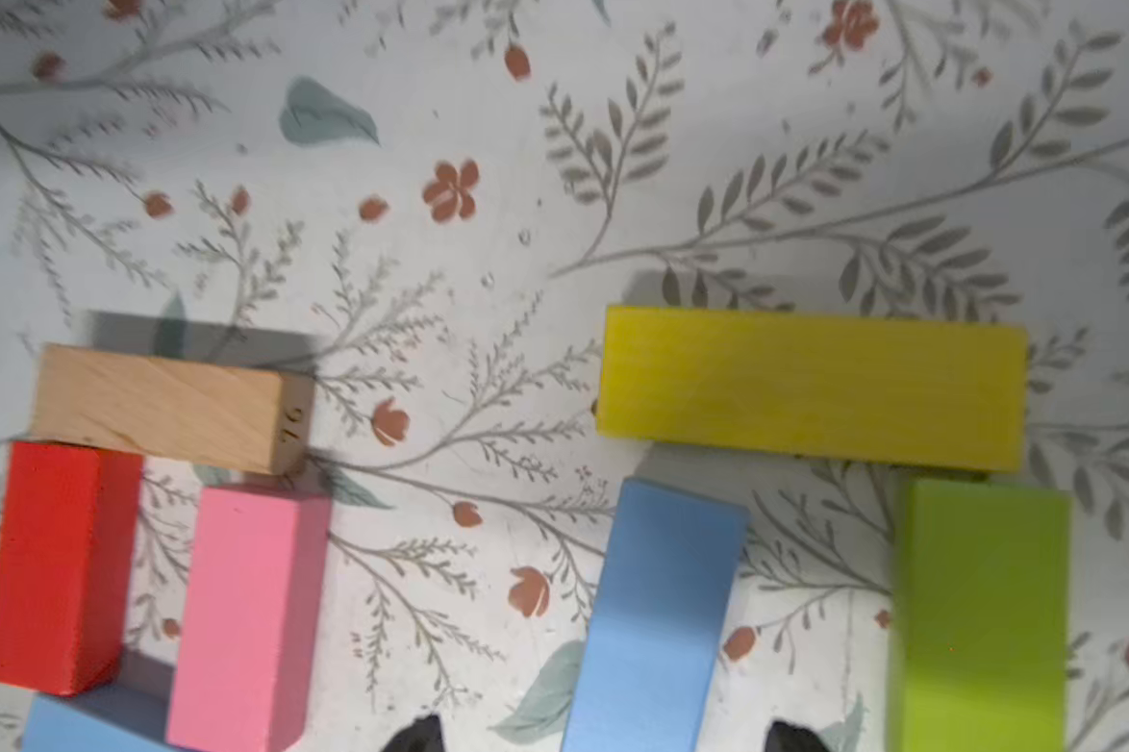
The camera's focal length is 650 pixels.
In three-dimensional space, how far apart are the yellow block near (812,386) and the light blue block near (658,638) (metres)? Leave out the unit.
0.062

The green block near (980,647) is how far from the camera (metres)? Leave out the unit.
0.130

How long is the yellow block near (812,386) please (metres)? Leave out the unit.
0.090

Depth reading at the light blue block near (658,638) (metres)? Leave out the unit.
0.142

